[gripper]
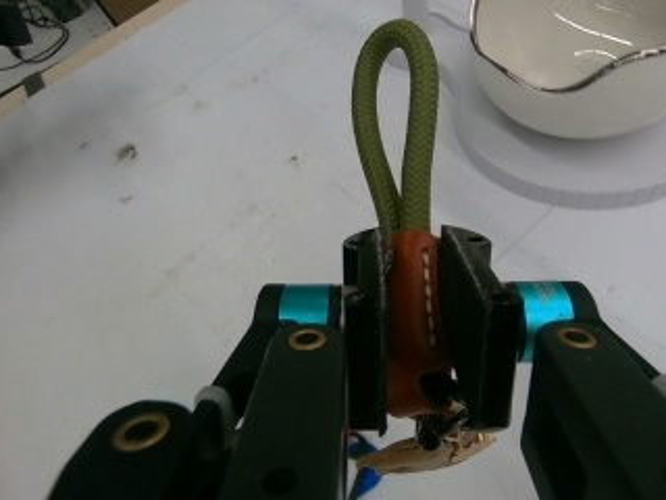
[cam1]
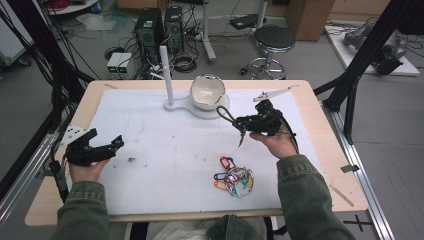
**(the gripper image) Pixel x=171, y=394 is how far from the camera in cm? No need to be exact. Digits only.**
26

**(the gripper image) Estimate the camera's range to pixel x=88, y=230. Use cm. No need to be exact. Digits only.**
36

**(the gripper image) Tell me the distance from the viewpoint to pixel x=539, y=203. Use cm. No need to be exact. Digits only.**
27

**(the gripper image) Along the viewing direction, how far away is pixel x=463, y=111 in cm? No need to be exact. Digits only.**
31

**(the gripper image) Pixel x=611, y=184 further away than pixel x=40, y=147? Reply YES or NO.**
NO

